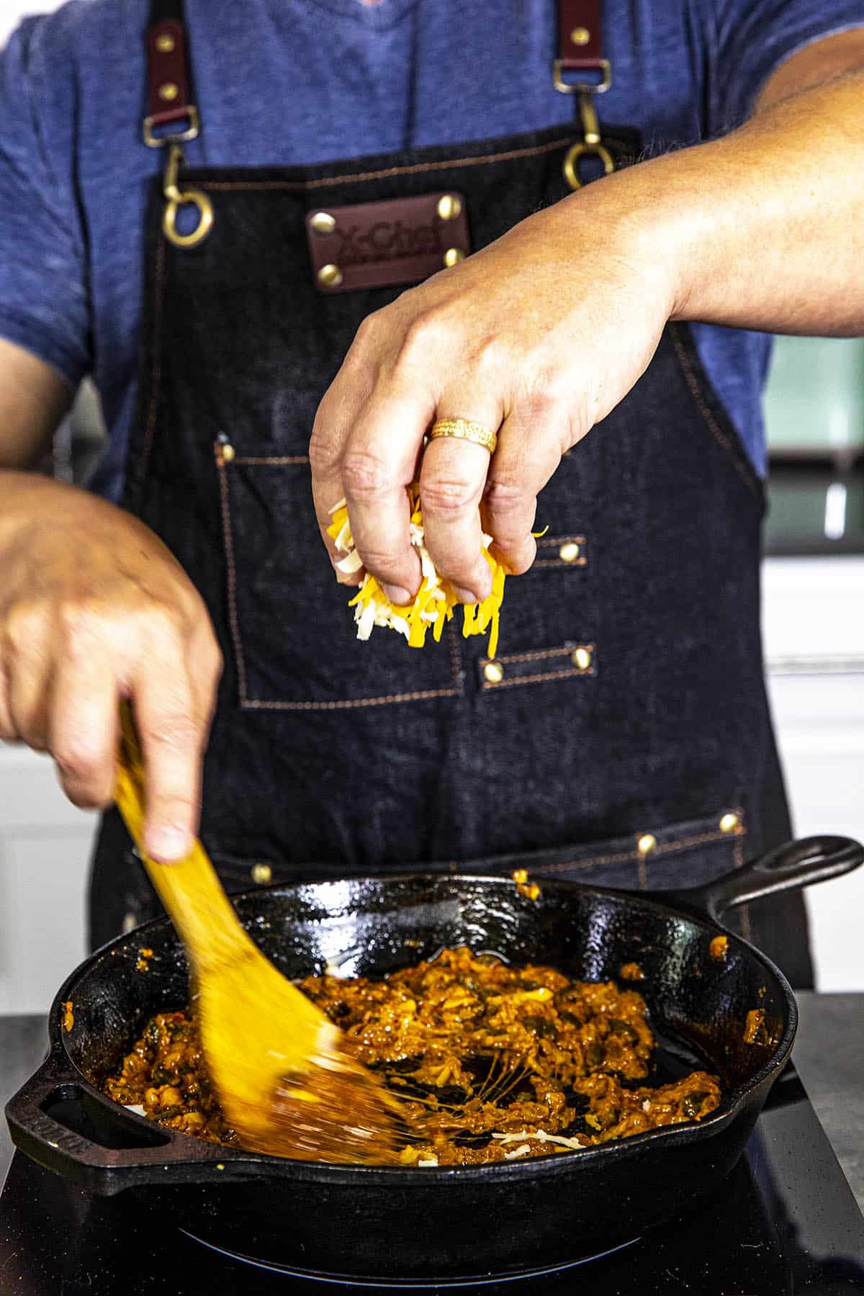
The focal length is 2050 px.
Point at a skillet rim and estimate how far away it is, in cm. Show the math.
Location: (463, 1171)
Endpoints: (53, 1051), (794, 1036)
Size in the image = √((794 − 53)² + (1051 − 1036)²) = 741 px
Physical size ≈ 25.7 cm
Depth = focal length × physical size ÷ size in the image = 2050 × 25.7 ÷ 741 = 71.1 cm
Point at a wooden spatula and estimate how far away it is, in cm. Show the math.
Location: (259, 1019)
Endpoints: (123, 704), (341, 1159)
Size in the image = √((341 − 123)² + (1159 − 704)²) = 505 px
Physical size ≈ 21.0 cm
Depth = focal length × physical size ÷ size in the image = 2050 × 21.0 ÷ 505 = 85.2 cm
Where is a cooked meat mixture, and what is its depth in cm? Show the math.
Location: (461, 1062)
Endpoints: (124, 1062), (716, 1077)
Size in the image = √((716 − 124)² + (1077 − 1062)²) = 592 px
Physical size ≈ 25.3 cm
Depth = focal length × physical size ÷ size in the image = 2050 × 25.3 ÷ 592 = 87.6 cm
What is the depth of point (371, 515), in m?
0.785
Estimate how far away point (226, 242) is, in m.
1.123
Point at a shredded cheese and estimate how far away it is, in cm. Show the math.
Location: (425, 597)
Endpoints: (328, 534), (497, 628)
Size in the image = √((497 − 328)² + (628 − 534)²) = 193 px
Physical size ≈ 8.0 cm
Depth = focal length × physical size ÷ size in the image = 2050 × 8.0 ÷ 193 = 85.0 cm
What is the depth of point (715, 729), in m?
1.168
